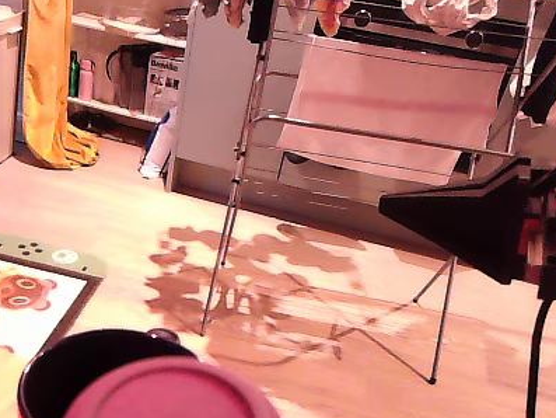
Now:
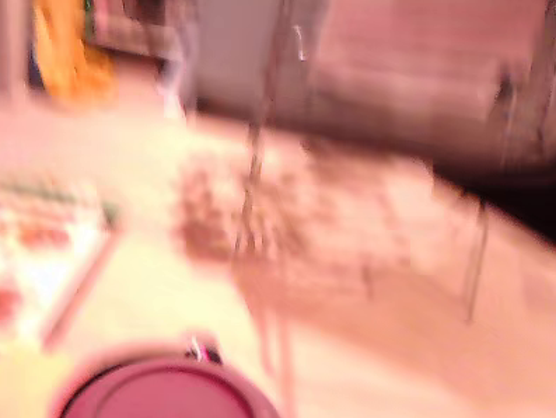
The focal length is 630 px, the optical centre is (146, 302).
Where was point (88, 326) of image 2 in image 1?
hidden
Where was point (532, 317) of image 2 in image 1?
[500, 396]
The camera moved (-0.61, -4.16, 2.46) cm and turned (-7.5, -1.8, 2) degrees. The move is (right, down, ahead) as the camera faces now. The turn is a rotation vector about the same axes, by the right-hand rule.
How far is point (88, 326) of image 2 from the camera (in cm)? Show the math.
Same point in image 1: hidden, so can't triangulate
Depth: about 148.5 cm
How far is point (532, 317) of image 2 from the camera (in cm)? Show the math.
Same point in image 1: (500, 396)
Lens distortion: small
Corrected for the turn = (500, 396) rotated by (7.5, 1.8, -2) degrees = (525, 301)
Parallax in y = 301 - 317 = -16 px
Pixels from centre = 301 - 302 = -1 px
Depth = (focal length * move down - pixels from centre * move ahead) / parallax = (630 * (-4.16) - (-1) * 2.46) / (-16) = (-2620.8 - (-2.46)) / (-16) = -2618.34 / (-16) = 163.6 cm
